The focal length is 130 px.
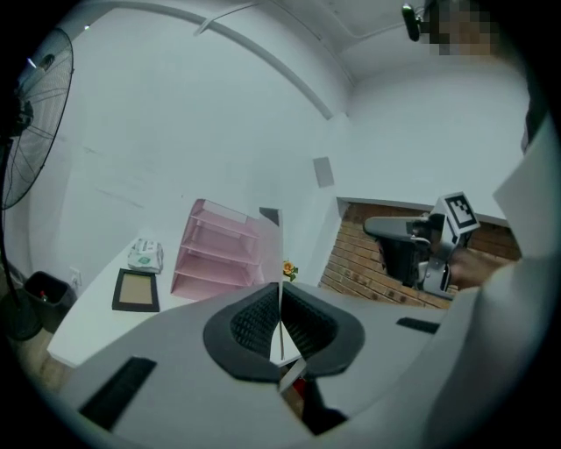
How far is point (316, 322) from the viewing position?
66 mm

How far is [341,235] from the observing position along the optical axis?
3.139ft

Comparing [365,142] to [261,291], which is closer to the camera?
[261,291]

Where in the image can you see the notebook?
(280, 330)

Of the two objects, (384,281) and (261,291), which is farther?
(384,281)

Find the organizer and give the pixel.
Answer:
(219,250)

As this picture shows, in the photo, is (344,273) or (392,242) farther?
(344,273)

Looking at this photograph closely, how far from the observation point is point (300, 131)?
32.68 inches

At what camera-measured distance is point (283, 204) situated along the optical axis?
84.3cm

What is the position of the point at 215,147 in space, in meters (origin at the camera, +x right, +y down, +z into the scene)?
(-0.318, -0.367, 0.565)

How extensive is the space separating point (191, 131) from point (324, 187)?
36.25 inches

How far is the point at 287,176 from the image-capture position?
827 mm

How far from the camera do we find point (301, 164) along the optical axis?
87.9 centimetres

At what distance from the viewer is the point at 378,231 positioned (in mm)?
170

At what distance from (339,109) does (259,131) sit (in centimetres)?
93.0

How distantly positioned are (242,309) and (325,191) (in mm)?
1000

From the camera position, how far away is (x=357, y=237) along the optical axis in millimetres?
859

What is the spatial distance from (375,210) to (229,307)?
3.383ft

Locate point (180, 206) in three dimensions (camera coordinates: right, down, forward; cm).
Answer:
(-46.0, -7.2, 52.5)
